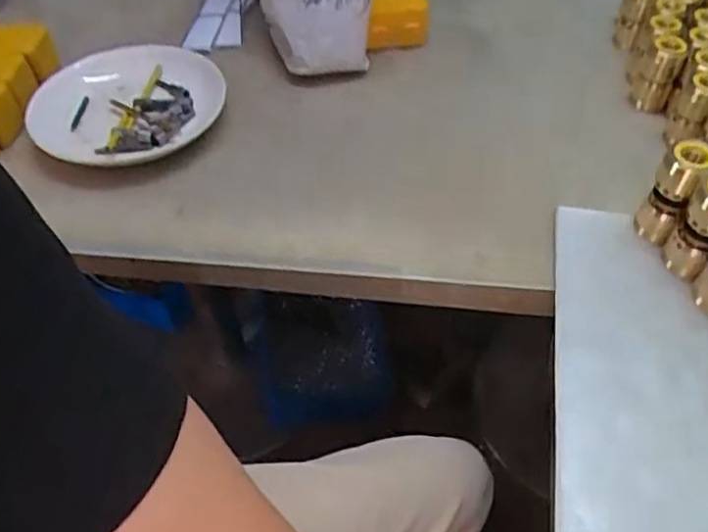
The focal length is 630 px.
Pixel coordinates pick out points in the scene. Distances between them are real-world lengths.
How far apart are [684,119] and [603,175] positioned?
13.5 cm

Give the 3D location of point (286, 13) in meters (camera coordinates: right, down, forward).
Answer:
(-0.073, -0.275, 0.685)

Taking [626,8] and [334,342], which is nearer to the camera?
[626,8]

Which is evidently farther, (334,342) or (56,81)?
(334,342)

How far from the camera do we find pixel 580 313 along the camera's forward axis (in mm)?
507

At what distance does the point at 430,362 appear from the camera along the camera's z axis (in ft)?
3.88

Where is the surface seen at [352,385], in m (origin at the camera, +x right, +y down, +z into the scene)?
(-0.004, 0.240, 1.268)

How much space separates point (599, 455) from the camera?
0.43 meters

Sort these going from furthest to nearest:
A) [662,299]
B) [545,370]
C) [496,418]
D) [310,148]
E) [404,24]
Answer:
[496,418]
[545,370]
[404,24]
[310,148]
[662,299]

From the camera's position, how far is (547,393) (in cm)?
114.5

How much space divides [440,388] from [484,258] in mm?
691

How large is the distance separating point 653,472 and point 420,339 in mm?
734

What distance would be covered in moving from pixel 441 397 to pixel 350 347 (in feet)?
0.67

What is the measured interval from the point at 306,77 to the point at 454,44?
0.690 ft

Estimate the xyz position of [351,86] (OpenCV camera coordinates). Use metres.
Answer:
(-0.003, -0.203, 0.715)

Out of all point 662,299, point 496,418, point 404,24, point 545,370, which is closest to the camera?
point 662,299

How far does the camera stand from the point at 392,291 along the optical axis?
1.900 ft

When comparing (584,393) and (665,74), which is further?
(665,74)

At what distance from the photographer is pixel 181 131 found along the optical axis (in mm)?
647

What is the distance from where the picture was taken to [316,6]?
660 millimetres

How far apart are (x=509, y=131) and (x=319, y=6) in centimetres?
29.2

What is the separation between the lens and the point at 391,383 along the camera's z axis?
1248 mm

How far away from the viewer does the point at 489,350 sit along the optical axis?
44.06 inches
